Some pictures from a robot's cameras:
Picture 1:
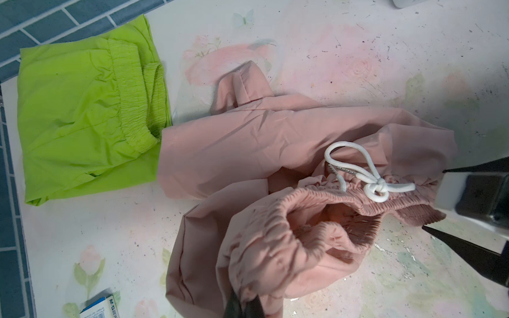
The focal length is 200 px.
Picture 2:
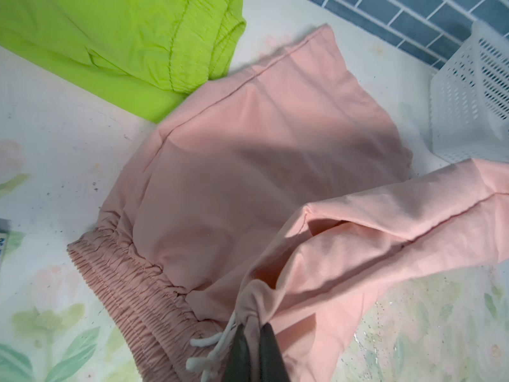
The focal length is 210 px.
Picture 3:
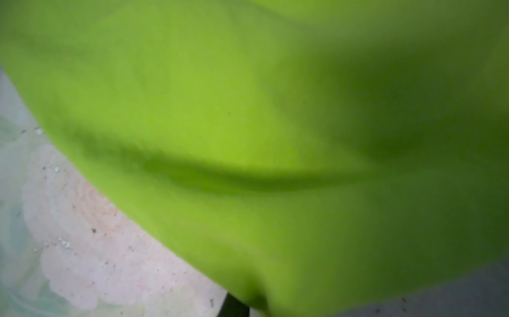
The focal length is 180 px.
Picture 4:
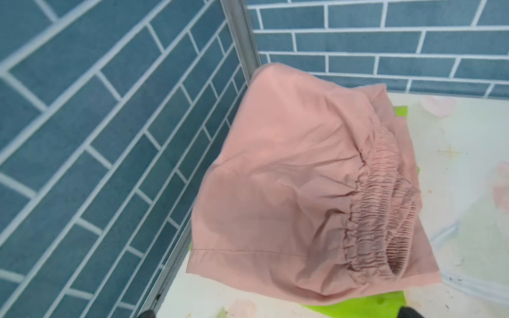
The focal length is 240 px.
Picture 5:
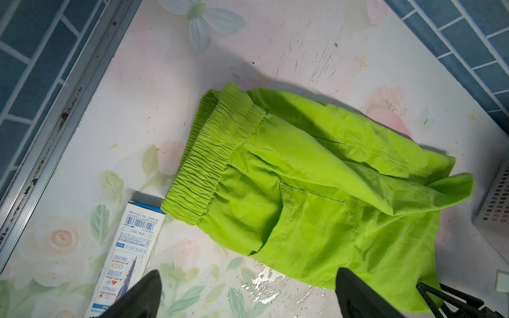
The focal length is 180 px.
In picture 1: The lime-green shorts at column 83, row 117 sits 32.0 cm from the camera.
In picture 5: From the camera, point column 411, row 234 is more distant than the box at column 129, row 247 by 13.2 cm.
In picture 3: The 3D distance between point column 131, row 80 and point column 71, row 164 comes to 6.6 cm.
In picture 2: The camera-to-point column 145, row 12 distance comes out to 26.4 cm.
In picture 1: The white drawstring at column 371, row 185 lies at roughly 19.9 cm from the camera.
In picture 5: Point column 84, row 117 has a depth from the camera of 22.7 cm.
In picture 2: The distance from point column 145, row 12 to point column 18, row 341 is 34.2 cm.
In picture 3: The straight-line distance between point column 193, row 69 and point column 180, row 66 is 0.8 cm.
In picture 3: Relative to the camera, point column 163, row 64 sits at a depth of 10.1 cm.
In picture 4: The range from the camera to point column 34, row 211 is 25.3 cm.
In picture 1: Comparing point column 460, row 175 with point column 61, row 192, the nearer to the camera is point column 460, row 175.
